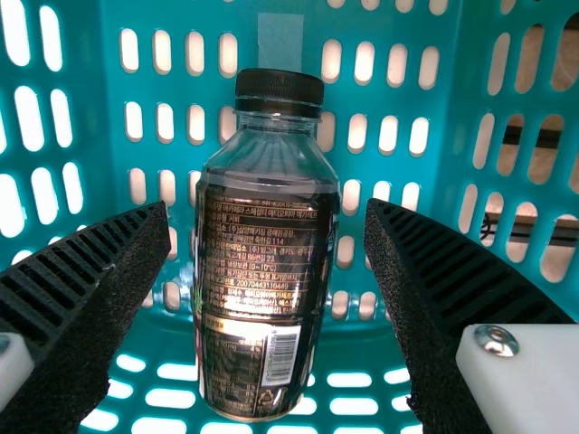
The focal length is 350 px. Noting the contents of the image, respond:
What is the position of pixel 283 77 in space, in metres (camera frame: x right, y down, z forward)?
(-0.002, -0.055, 0.143)

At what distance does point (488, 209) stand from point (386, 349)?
109 millimetres

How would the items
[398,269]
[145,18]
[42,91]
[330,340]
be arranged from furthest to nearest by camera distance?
[330,340] → [145,18] → [42,91] → [398,269]

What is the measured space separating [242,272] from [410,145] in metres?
0.12

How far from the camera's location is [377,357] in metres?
0.22

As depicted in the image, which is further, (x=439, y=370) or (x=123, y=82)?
(x=123, y=82)

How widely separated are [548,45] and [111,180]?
0.723 feet

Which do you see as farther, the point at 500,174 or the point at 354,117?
the point at 354,117

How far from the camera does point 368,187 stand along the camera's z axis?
211mm

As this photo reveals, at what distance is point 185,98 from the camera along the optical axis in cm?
19.7

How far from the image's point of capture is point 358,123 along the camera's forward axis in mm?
201

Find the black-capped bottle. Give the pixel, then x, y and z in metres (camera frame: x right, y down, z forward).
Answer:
(264, 289), at (-0.011, 0.033, 0.150)

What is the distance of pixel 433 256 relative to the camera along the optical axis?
0.10 meters

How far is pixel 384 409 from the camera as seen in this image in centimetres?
19.4

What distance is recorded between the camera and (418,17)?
0.605 feet

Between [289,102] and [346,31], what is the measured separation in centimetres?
7.2

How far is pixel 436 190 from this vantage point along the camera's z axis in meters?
0.21

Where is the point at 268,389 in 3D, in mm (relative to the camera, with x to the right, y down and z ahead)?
(-10, 84, 165)
